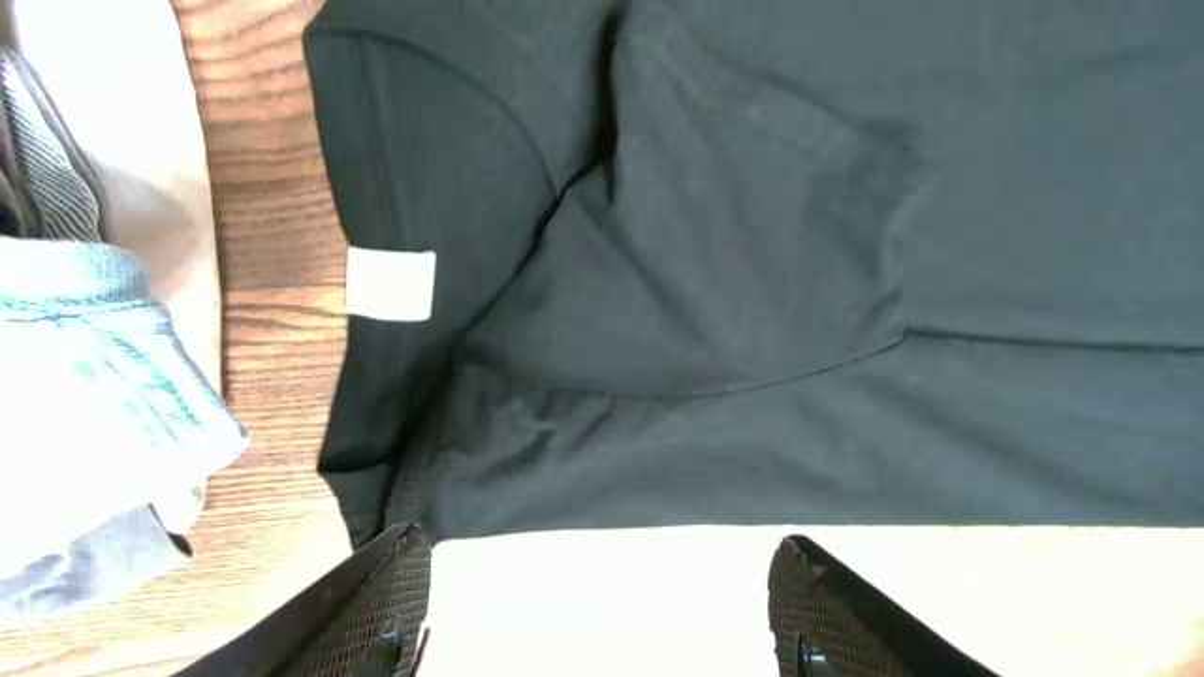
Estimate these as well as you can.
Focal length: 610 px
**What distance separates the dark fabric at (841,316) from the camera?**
0.279 meters

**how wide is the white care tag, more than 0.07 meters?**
nope

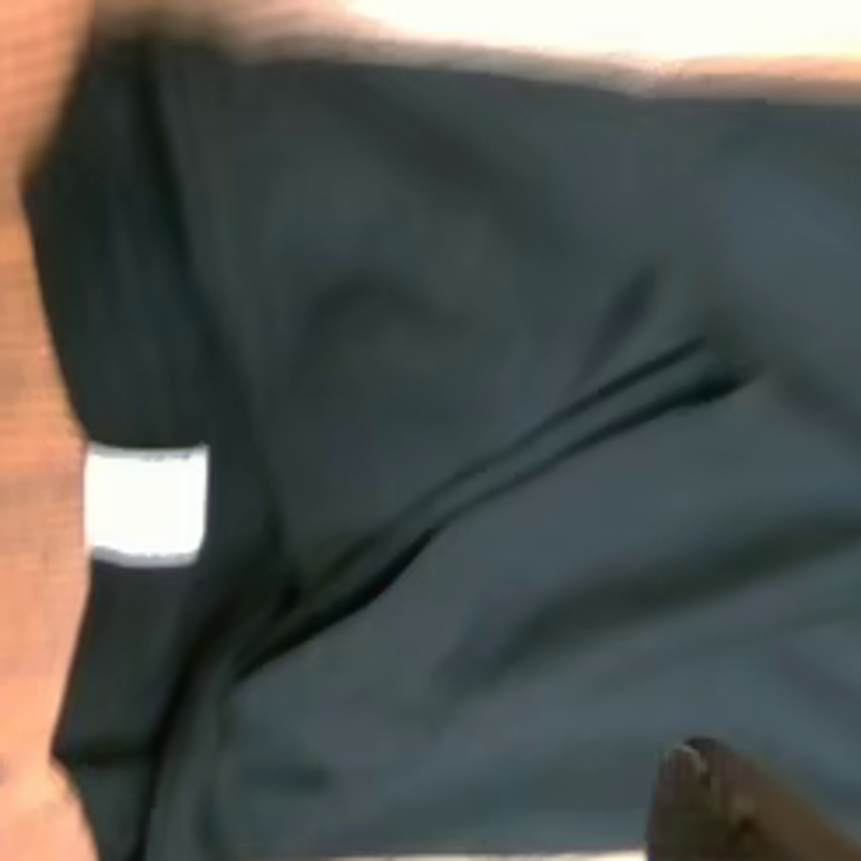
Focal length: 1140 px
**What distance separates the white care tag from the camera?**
0.306 meters

